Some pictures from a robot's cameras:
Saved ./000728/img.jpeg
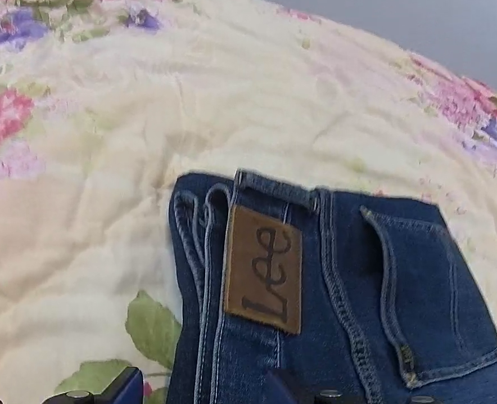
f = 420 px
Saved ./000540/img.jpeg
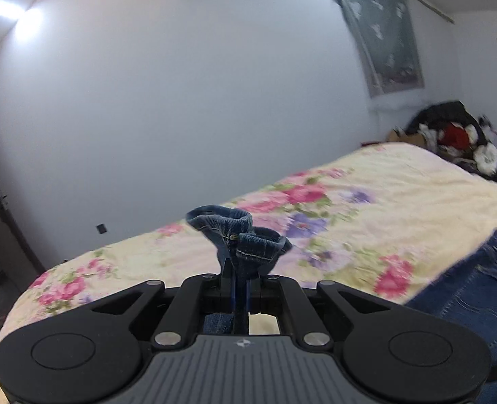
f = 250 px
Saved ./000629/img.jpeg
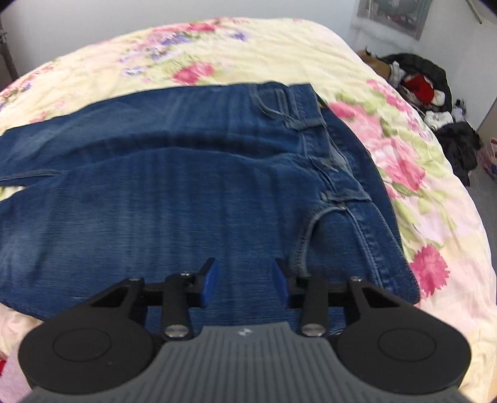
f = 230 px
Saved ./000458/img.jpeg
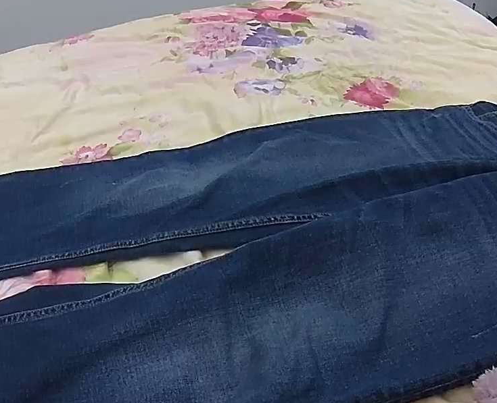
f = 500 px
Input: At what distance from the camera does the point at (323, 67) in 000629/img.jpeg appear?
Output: around 45.1 centimeters
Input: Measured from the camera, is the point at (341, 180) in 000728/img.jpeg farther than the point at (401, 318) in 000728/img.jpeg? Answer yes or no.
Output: yes
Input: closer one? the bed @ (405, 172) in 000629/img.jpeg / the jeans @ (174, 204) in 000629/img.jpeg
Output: the jeans
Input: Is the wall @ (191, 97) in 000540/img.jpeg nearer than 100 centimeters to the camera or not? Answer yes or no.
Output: no
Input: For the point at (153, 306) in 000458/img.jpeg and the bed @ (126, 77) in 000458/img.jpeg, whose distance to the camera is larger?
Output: the bed @ (126, 77) in 000458/img.jpeg
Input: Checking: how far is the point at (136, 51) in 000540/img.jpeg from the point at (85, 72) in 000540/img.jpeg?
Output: around 42.4 centimeters
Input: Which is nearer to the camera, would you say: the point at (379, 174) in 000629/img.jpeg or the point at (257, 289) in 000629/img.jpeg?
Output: the point at (257, 289) in 000629/img.jpeg
